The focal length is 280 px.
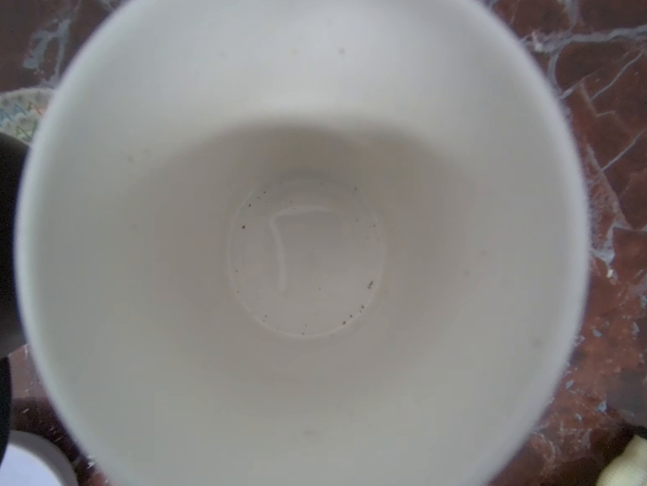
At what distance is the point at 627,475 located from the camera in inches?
6.07

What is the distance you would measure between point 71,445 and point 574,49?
32.1 cm

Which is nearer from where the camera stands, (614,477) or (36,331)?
(36,331)

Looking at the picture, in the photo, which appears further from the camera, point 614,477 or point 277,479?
point 614,477

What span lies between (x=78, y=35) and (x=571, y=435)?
322 mm

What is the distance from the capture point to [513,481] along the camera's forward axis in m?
0.168

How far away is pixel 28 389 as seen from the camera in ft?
0.452

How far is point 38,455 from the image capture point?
127 millimetres

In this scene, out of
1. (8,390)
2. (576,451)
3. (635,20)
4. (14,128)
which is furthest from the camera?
(576,451)

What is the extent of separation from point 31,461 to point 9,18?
208mm

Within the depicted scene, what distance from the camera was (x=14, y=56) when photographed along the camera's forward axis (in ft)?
0.406

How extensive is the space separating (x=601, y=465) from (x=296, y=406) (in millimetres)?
209

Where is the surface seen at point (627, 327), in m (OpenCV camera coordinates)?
(0.164, 0.043, 0.165)

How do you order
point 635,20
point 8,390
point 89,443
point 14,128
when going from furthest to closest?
point 635,20, point 14,128, point 8,390, point 89,443

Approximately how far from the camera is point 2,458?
9.0 centimetres

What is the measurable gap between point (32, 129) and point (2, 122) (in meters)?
0.015

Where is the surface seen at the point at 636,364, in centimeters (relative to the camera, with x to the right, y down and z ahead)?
(17.1, 6.3, 16.7)

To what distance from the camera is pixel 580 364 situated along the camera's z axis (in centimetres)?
16.5

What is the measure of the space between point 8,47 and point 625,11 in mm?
293

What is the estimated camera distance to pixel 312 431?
61 mm

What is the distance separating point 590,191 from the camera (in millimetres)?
156

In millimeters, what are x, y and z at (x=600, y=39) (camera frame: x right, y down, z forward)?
(133, -92, 149)

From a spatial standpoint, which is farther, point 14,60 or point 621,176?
point 621,176
